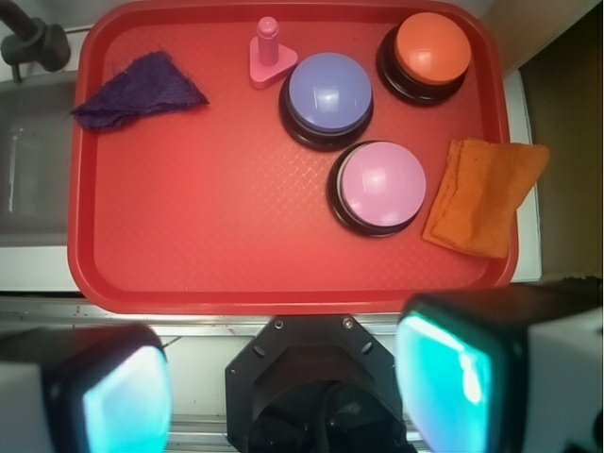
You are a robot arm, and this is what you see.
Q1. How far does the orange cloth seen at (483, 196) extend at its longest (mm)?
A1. 105 millimeters

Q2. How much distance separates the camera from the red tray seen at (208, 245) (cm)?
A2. 28 centimeters

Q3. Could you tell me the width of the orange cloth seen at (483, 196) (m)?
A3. 0.07 meters

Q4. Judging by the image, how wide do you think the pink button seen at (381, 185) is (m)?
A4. 0.07 meters

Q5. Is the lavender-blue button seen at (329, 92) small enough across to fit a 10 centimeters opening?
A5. yep

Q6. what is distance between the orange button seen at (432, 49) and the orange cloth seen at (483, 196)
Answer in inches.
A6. 5 inches

